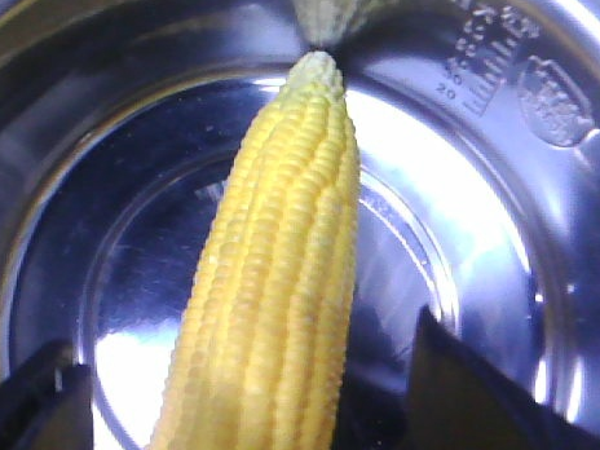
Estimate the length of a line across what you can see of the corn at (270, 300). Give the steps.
Real size ≈ 4.5 cm
Endpoints: (194, 285), (348, 317)
Size in pixels = √((348 - 194)² + (317 - 285)²) = 157 px
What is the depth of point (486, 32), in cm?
18.6
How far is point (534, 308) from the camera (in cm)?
19.7
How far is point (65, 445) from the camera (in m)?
0.102
